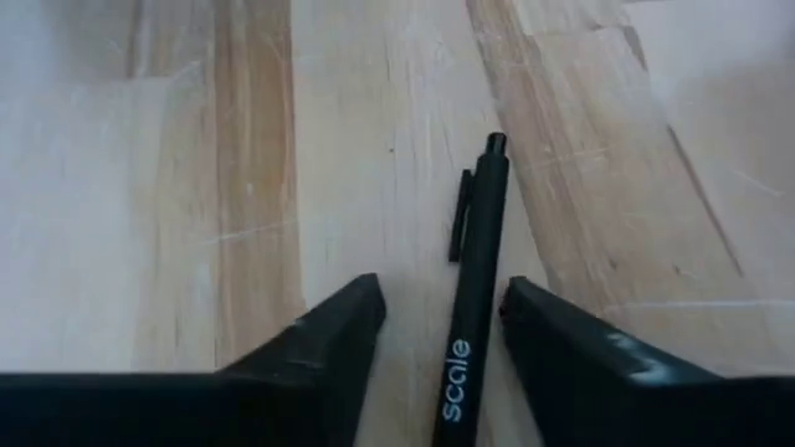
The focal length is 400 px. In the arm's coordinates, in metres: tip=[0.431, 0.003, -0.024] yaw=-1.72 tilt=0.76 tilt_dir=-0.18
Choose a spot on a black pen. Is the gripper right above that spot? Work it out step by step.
Black pen: pixel (472, 298)
Going straight down, the gripper lands at: (442, 294)
Offset right in the image ≈ 0.003 m
Offset up in the image ≈ -0.007 m
Image right, in the arm's axes = (cos(yaw), sin(yaw)) = (cos(-1.72), sin(-1.72)) = (-0.149, -0.989)
Image up, in the arm's axes = (-sin(yaw), cos(yaw)) = (0.989, -0.149)
Move = offset right · image right + offset up · image up = 0.003 · (-0.149, -0.989) + (-0.007) · (0.989, -0.149) = (-0.007, -0.002) m
New position = tip + move = (0.431, 0.003) + (-0.007, -0.002) = (0.424, 0.001) m
Distance to move = √((-0.007)² + (-0.002)²) = 0.007 m
Lined up (within 0.02 m)? 0.007 < 0.02, so yes
